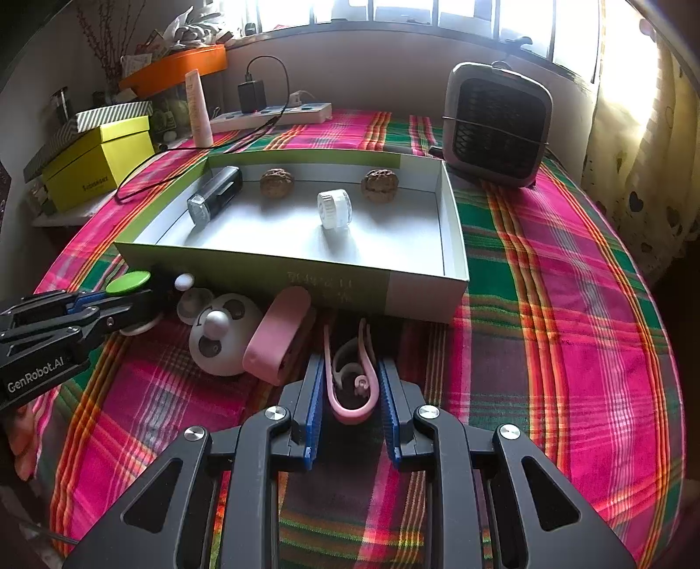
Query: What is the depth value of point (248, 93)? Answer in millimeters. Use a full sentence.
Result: The distance from the camera to point (248, 93) is 381 mm.
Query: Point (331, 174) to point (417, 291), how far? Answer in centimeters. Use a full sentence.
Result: A straight line from point (331, 174) to point (417, 291) would be 16.2 cm long.
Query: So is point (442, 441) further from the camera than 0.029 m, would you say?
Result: yep
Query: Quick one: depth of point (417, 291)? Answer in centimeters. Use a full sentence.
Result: From the lens, point (417, 291) is about 12.5 cm away.
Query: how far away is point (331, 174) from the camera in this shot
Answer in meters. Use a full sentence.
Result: Point (331, 174) is at a depth of 0.234 m.
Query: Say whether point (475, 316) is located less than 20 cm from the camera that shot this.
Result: yep
